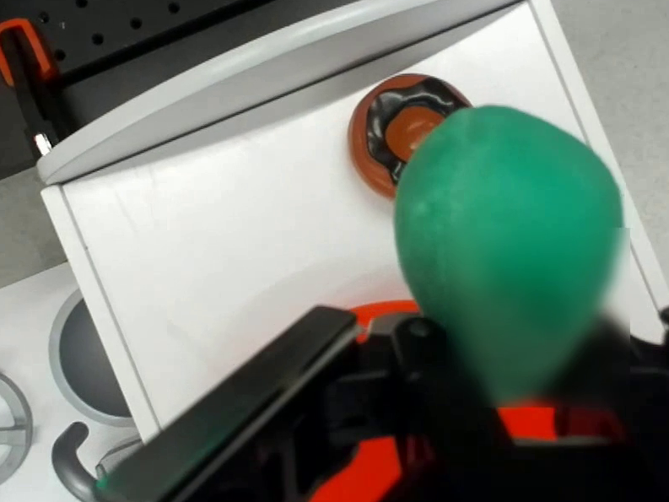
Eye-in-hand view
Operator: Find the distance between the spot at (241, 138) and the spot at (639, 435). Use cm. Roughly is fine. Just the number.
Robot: 24
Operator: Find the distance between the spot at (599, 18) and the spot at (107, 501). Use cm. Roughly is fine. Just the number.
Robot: 126
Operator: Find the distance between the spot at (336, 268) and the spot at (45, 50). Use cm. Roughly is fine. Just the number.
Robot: 24
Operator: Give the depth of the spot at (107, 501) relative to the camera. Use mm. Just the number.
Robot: 84
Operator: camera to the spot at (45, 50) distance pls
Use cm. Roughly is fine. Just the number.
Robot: 39
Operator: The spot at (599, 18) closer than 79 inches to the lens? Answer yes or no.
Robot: Yes
